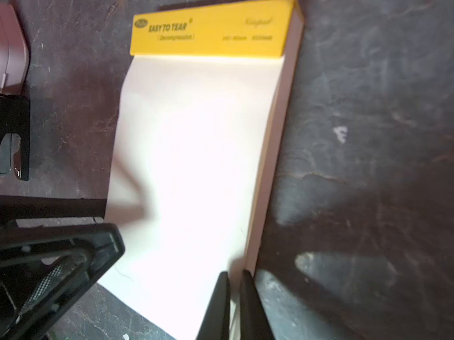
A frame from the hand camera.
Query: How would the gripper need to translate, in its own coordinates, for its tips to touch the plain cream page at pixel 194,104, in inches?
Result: left: 0.7 / up: 2.5 / forward: 1.4
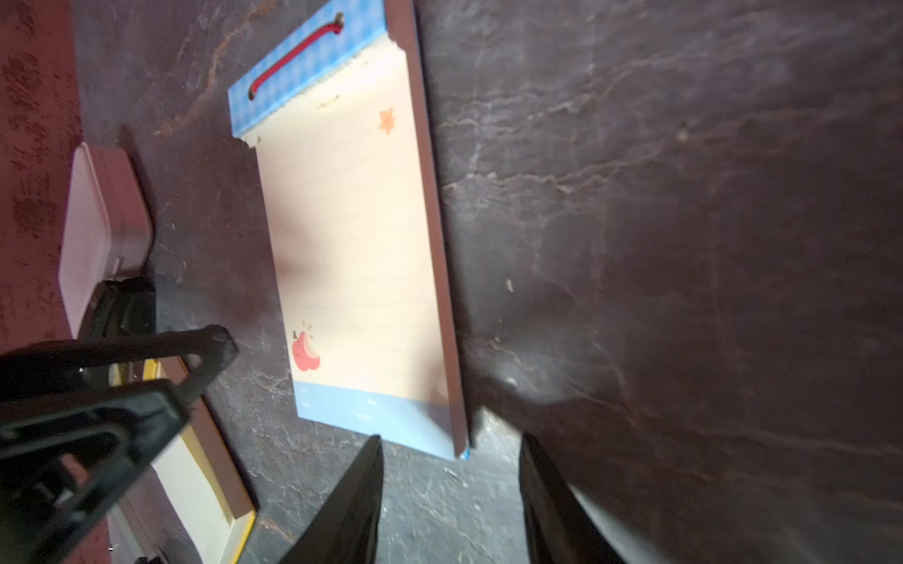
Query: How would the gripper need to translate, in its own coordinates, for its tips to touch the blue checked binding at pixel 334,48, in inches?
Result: left: 1.5 / up: 4.1 / forward: 2.4
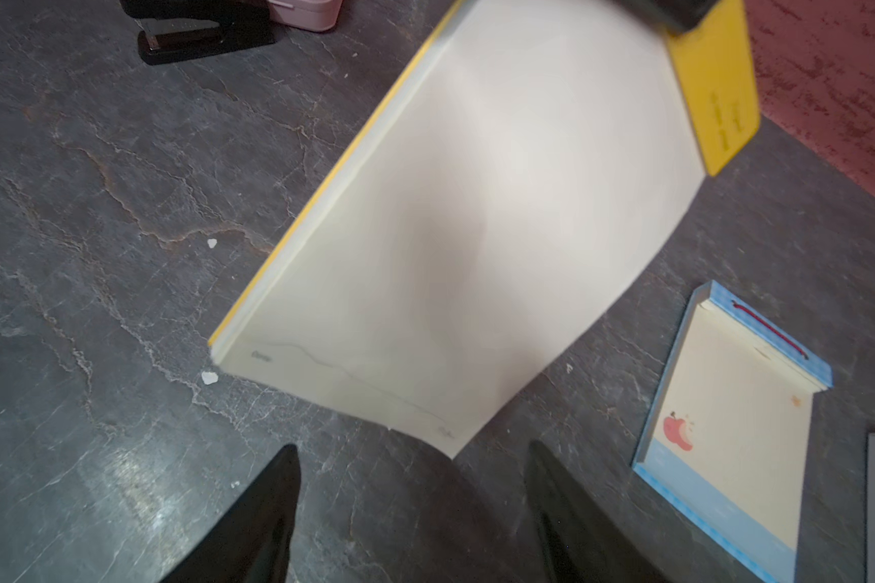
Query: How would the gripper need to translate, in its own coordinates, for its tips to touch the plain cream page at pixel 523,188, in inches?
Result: right: 1.1 / up: 2.6 / forward: 0.9
